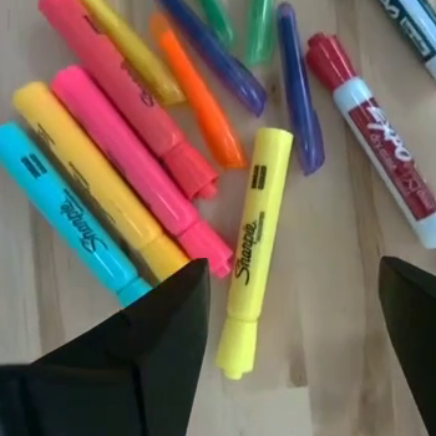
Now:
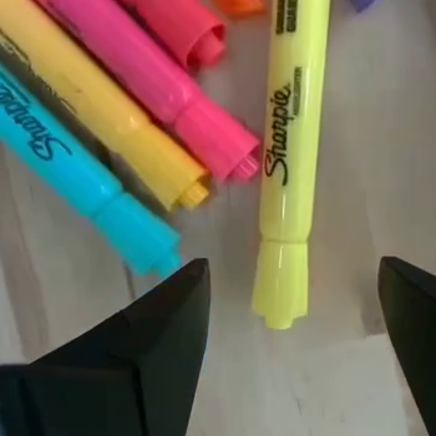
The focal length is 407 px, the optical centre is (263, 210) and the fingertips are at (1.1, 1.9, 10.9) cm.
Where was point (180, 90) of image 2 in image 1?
[186, 215]
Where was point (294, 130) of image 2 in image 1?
[256, 250]
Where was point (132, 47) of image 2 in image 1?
[159, 187]
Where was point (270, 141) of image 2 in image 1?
[240, 254]
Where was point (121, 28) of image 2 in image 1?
[153, 172]
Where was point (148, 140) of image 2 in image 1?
[161, 245]
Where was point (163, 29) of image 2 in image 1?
[181, 176]
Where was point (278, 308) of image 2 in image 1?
[233, 364]
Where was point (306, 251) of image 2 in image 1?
[256, 327]
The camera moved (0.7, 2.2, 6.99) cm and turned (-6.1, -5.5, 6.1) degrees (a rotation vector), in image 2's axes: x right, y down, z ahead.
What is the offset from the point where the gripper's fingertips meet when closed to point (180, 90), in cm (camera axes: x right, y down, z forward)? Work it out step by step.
Match in image 1: (186, 215)
Lens distortion: small
Corrected for the turn = (186, 215) rotated by (6.1, 5.5, -6.1) degrees = (224, 178)
Disparity in y = 178 - 90 = 88 px
Pixels from centre = 178 - 210 = -32 px
Depth = (focal length × move down - pixels from centre × move ahead) / disparity = (407 × 2.2 - (-32) × 6.99) / 88 = (895.4 - (-223.68)) / 88 = 1119.08 / 88 = 12.7 cm
Right of the camera = (x - centre x) × depth / focal length = (180 - 263) × 12.7 / 407 = -2.6 cm
Down from the camera = (y - centre y) × depth / focal length = (90 - 210) × 12.7 / 407 = -3.7 cm
Offset = (right, down, depth) - fingertips = (-2.6, -3.7, 12.7) - (1.1, 1.9, 10.9) = (-3.7, -5.6, 1.8) cm
Between the fingers? no
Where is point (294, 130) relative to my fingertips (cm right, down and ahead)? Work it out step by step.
Match in image 1: (256, 250)
Lens distortion: small
Corrected for the turn = (256, 250) rotated by (6.1, 5.5, -6.1) degrees = (297, 205)
Disparity in y = 205 - 130 = 75 px
Pixels from centre = 205 - 210 = -5 px
Depth = (focal length × move down - pixels from centre × move ahead) / disparity = (407 × 2.2 - (-5) × 6.99) / 75 = (895.4 - (-34.95)) / 75 = 930.35 / 75 = 12.4 cm
Right of the camera = (x - centre x) × depth / focal length = (294 - 263) × 12.4 / 407 = 0.9 cm
Down from the camera = (y - centre y) × depth / focal length = (130 - 210) × 12.4 / 407 = -2.4 cm
Offset = (right, down, depth) - fingertips = (0.9, -2.4, 12.4) - (1.1, 1.9, 10.9) = (-0.2, -4.3, 1.5) cm
Between the fingers? no
